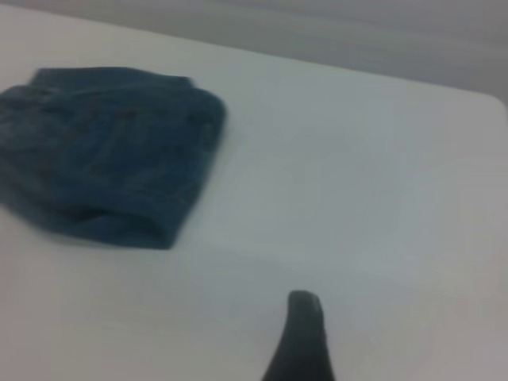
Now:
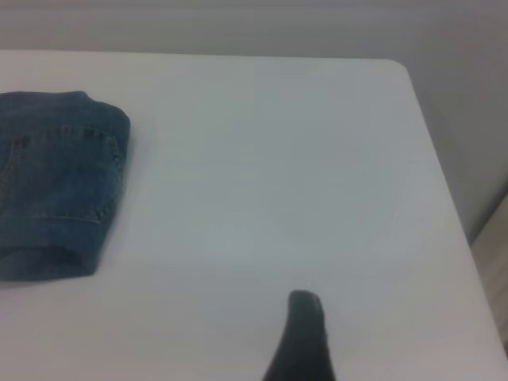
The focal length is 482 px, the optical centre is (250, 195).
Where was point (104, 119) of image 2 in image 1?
[205, 107]
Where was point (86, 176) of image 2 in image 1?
[180, 157]
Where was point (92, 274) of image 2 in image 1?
[169, 248]
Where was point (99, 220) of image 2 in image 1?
[185, 200]
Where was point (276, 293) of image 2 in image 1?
[340, 305]
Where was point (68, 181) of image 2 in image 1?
[164, 159]
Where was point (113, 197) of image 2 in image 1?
[200, 181]
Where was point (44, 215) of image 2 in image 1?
[138, 186]
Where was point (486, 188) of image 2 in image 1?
out of view
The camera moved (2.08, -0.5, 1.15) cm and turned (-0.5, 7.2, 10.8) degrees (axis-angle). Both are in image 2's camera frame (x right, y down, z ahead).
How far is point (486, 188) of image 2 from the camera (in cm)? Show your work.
In image 1: out of view, so can't triangulate
Depth by eye ≈ 97.1 cm
